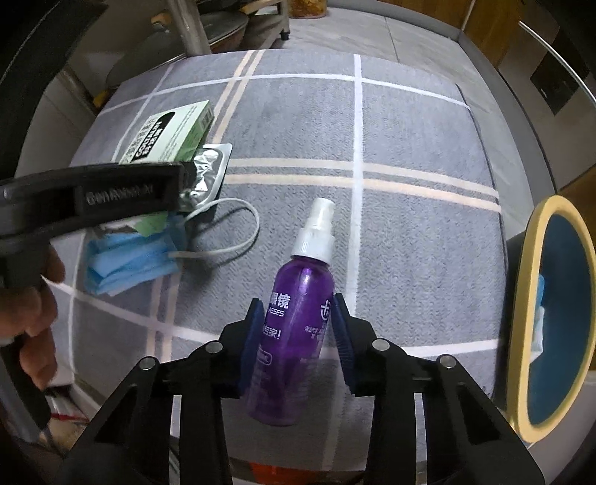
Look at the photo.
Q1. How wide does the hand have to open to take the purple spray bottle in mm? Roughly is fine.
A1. 30mm

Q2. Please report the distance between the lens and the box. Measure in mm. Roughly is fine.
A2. 141mm

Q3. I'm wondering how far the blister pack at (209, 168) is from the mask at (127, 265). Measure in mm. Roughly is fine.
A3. 91mm

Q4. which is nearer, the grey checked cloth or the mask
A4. The mask

